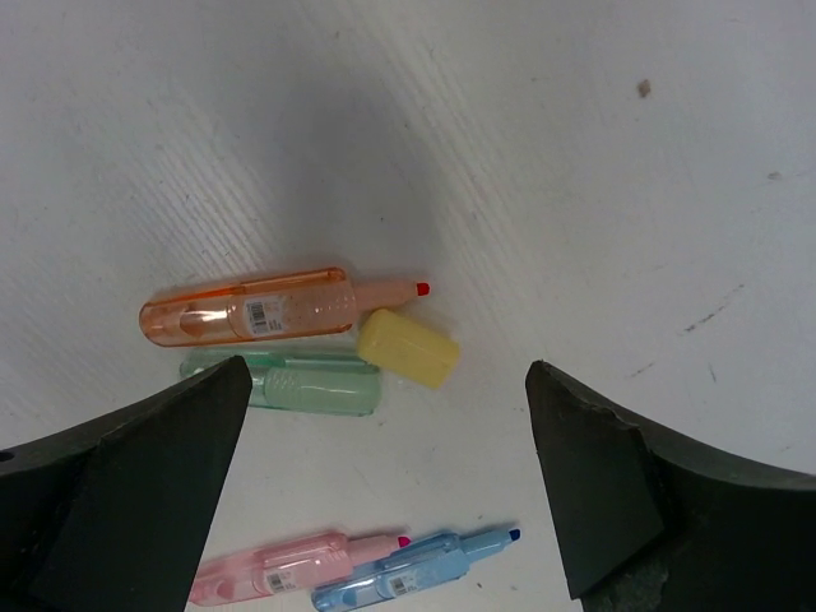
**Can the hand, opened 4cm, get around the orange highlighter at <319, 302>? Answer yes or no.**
yes

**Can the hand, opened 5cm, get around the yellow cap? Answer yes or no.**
yes

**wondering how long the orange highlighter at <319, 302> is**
11.6cm

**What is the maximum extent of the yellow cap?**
4.2cm

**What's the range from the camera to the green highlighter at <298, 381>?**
21.2cm

